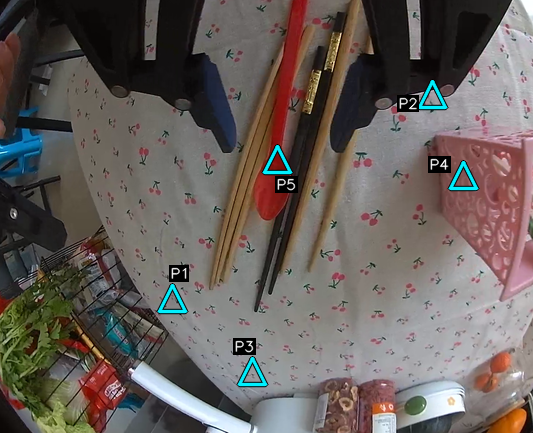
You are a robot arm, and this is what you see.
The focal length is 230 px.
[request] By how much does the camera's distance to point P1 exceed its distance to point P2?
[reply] 15.7 cm
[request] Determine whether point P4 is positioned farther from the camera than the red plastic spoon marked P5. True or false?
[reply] false
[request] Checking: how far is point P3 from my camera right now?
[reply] 29.0 cm
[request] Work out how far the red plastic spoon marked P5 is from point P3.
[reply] 31.6 cm
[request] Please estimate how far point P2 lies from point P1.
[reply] 35.3 cm
